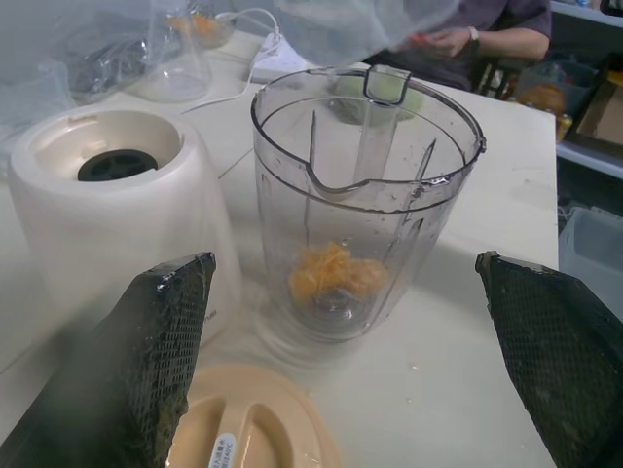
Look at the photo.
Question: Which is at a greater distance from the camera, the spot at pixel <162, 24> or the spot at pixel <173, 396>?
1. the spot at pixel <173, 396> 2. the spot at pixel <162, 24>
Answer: 2

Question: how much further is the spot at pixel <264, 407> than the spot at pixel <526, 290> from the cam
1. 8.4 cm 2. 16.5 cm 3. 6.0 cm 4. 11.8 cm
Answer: 2

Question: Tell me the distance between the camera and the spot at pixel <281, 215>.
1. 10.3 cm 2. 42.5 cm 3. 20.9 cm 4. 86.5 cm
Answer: 3

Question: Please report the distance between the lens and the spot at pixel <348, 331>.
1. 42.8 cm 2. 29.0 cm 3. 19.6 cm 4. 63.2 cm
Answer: 2

